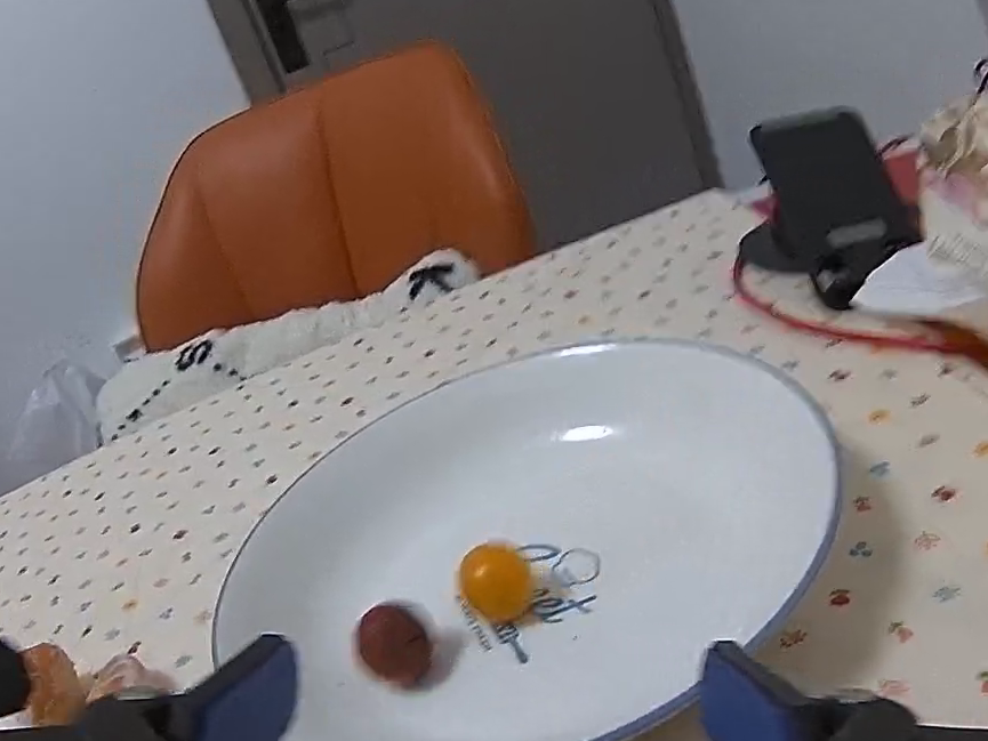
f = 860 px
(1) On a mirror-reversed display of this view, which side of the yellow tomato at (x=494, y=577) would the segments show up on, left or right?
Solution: right
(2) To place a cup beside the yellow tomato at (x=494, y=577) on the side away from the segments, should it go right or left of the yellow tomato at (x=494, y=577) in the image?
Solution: right
